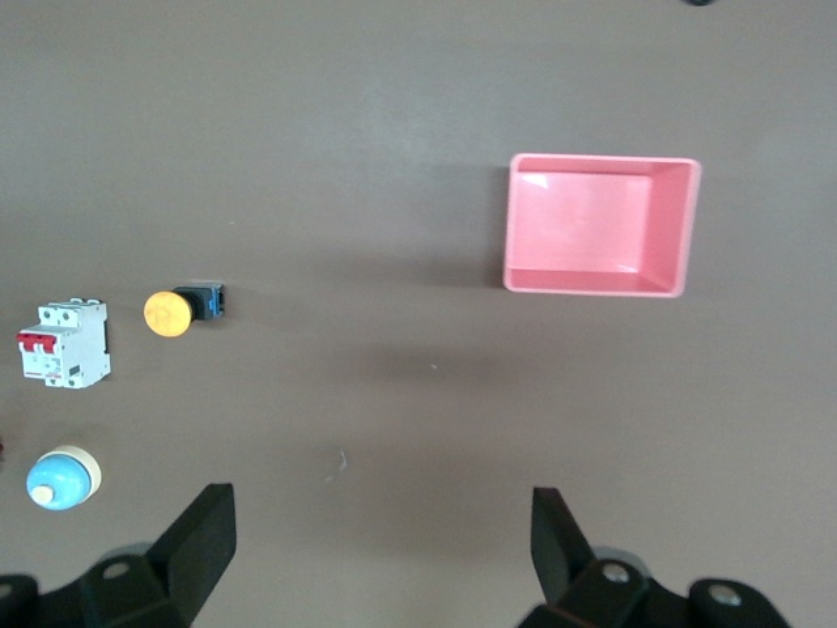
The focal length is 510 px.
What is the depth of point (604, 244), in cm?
47.3
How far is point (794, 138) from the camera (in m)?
0.450
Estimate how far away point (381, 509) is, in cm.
54.4
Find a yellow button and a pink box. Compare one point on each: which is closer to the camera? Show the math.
Yellow button: at (166, 310), depth ≈ 42.2 cm
Pink box: at (599, 225), depth ≈ 46.9 cm
Comparison: 42.2 < 46.9
Closer to the camera: yellow button
